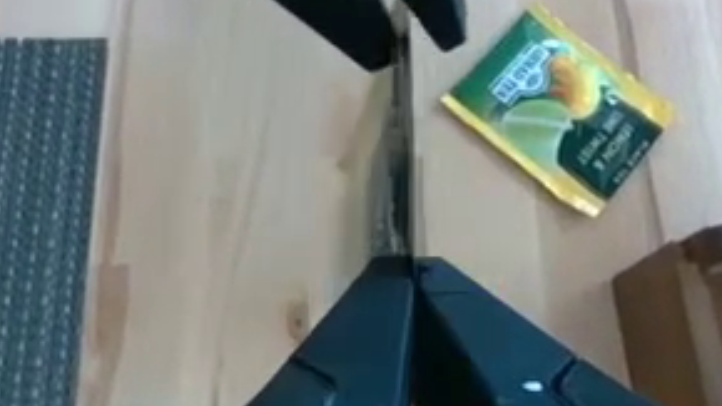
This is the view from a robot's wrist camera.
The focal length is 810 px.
the yellow-green tea sachet at (546,100) grip opening	7.5 centimetres.
